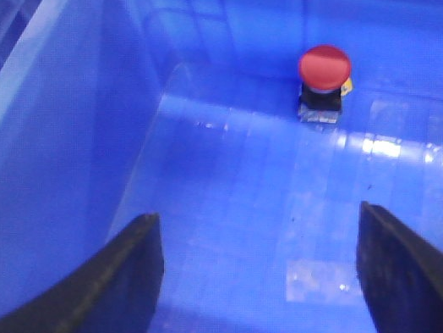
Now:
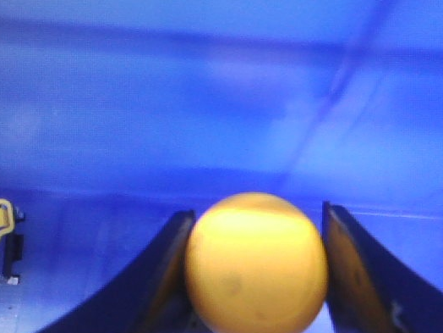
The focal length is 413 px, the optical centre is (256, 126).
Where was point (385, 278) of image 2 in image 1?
on the gripper
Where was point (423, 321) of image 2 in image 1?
on the gripper
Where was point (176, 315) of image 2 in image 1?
on the gripper
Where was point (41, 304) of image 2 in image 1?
[349, 130]
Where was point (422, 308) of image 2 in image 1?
on the gripper
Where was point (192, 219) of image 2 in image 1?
on the gripper
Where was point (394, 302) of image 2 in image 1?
on the gripper
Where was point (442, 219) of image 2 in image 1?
out of view
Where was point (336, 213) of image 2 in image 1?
on the gripper
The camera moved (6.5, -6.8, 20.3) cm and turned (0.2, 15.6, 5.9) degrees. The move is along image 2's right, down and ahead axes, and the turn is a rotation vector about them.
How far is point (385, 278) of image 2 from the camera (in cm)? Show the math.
Match in image 1: it moves with the camera, so can't triangulate
Depth ≈ 7.8 cm
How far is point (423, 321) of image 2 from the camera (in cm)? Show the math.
Match in image 1: it moves with the camera, so can't triangulate
Depth ≈ 6.5 cm
